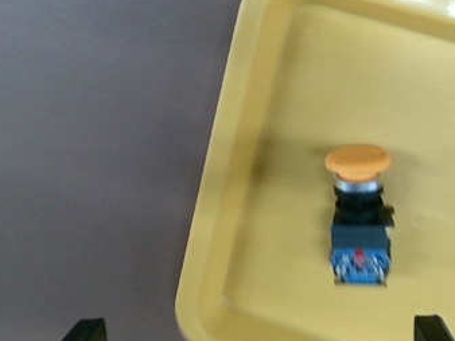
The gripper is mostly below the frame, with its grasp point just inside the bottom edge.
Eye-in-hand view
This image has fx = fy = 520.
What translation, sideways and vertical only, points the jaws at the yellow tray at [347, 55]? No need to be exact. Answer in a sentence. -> Translate 0.04 meters right and 0.09 meters up.
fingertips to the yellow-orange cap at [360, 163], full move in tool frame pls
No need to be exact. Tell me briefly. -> 0.05 meters right, 0.03 meters up and 0.14 meters forward, gripper frame.
